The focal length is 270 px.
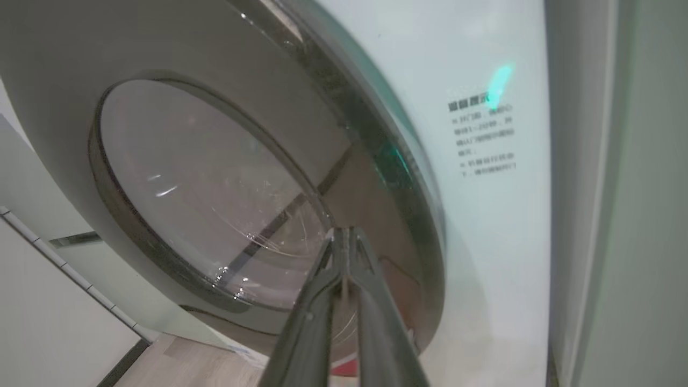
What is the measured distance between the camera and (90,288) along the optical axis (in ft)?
2.983

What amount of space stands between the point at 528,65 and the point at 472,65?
2.6 cm

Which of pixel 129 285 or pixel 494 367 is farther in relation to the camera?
pixel 129 285

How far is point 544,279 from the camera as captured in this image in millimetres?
201

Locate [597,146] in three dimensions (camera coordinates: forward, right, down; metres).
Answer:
(0.152, 0.153, -0.042)

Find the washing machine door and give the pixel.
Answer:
(215, 188)

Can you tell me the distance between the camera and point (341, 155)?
0.555 feet

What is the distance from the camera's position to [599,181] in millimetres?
163

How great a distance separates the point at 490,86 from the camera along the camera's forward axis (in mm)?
137

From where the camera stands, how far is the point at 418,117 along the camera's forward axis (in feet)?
0.524

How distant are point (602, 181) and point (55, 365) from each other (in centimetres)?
137.3

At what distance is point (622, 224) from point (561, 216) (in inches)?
1.41

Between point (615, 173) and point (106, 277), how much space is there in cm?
112.4

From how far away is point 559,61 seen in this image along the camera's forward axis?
0.420ft

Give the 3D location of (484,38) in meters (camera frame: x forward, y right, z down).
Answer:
(0.126, 0.069, -0.087)

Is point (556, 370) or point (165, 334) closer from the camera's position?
point (556, 370)

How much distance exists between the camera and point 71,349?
836mm

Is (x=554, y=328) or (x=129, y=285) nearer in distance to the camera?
(x=554, y=328)
